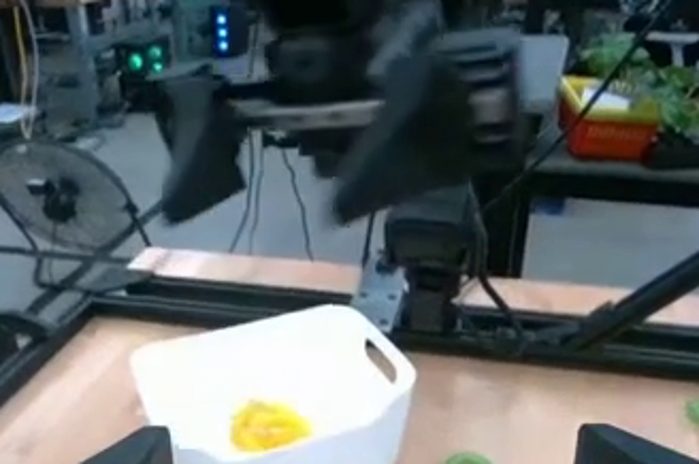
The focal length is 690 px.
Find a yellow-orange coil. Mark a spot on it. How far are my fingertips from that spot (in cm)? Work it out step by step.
Where the fingertips would meet: at (368, 448), depth ≈ 11.0 cm
Yellow-orange coil: at (265, 426), depth ≈ 57.3 cm
Ahead = object depth − fingertip depth = 57.3 − 11.0 = 46.3 cm
Right of the fingertips ≈ -4.2 cm
Down from the fingertips ≈ 6.3 cm
Straight-line distance = √(ahead² + right² + down²) = √(46.3² + (-4.2)² + 6.3²) = 46.9 cm
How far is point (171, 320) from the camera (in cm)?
74.6
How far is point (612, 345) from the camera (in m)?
0.672
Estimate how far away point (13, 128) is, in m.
4.277
